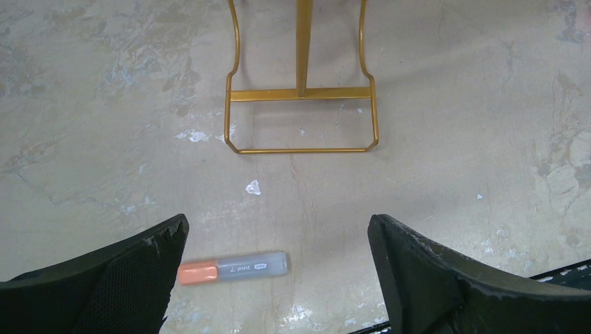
depth from camera for the spot at (500,19)
Measure in mm.
359 mm
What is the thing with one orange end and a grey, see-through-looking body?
It looks like a marker or highlighter.
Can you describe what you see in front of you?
I see a worn, pale surface with scuffs and patches on it. A gold-coloured metal frame stands at the top of the view, and a short grey and orange cylindrical item lies near the bottom left. My two dark gripper fingers reach in from the lower corners.
Tell me how far into the scene the spot at pixel (453,139) sits, measured from the camera. Measure in mm.
341 mm
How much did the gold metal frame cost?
I can't tell its price from the photo.
Estimate the camera's range to the spot at (253,122). Measure in mm.
350 mm
